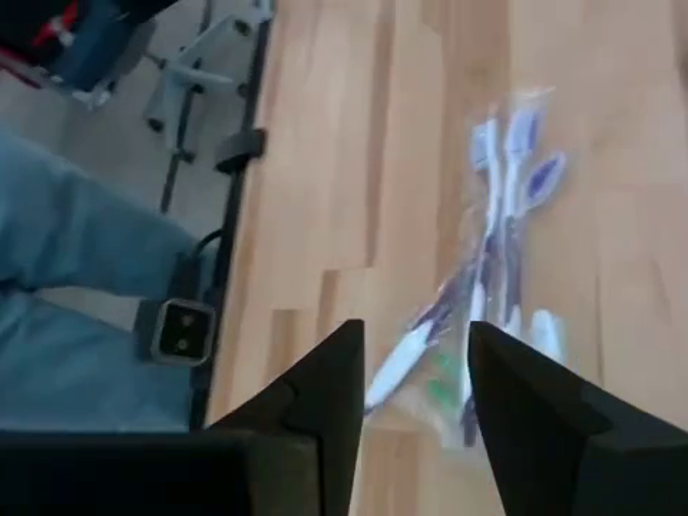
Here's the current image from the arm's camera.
- farther object (pixel (373,435) | pixel (227,313)): pixel (227,313)
- spatial distance pixel (205,30) to pixel (574,242) (centimeters): 209.3
- depth order pixel (123,151) vs pixel (595,392) - farther: pixel (123,151)
- depth order pixel (574,242) vs pixel (317,470) - farther: pixel (574,242)
- range pixel (373,435) to pixel (595,392) (centimeters): 22.1
- measured depth of pixel (205,30) (centimeters): 197.0
- Euclidean distance pixel (227,313) to pixel (123,151) (centimeters): 205.2
